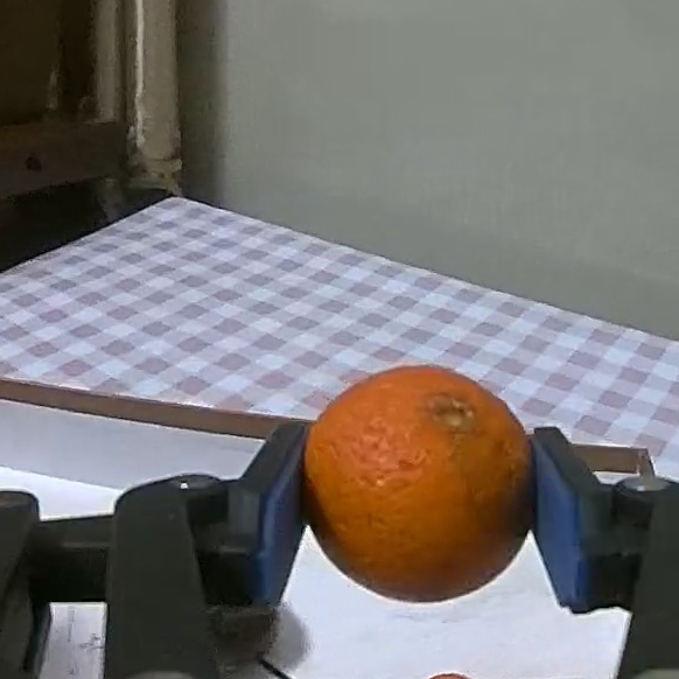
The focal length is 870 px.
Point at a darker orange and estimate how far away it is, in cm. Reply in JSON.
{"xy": [419, 480], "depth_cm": 11.9}
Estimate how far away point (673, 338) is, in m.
0.542
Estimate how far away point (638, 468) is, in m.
0.311
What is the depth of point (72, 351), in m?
0.446
